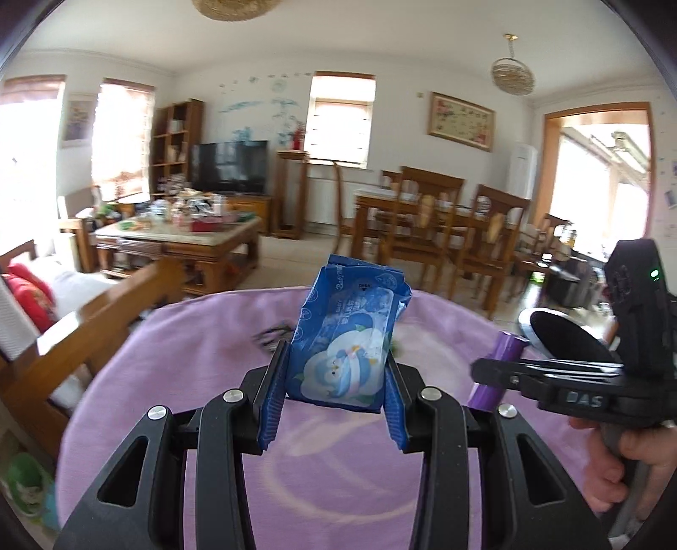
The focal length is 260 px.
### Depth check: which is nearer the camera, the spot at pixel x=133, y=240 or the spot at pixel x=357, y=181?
spot at pixel x=133, y=240

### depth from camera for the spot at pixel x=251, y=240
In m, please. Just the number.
2.22

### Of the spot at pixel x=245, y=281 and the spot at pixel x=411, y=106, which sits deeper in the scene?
spot at pixel x=411, y=106

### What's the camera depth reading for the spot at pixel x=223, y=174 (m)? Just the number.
3.25

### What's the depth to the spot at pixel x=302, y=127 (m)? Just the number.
2.90

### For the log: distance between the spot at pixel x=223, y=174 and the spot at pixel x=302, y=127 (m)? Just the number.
1.29

